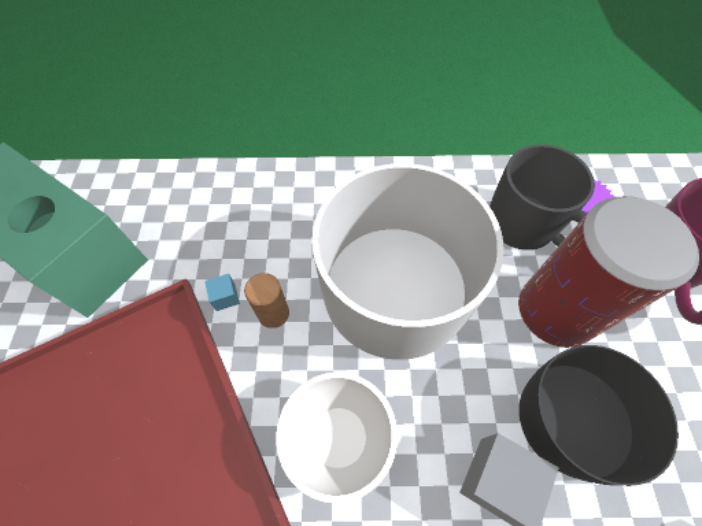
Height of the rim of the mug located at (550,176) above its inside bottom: 6 cm
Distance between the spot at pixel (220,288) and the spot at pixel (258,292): 5 cm
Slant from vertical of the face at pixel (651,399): 2 degrees
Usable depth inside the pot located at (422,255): 8 cm
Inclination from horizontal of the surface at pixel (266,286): 0 degrees
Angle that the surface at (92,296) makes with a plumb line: 0 degrees
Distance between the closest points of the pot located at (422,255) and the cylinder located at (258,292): 3 cm
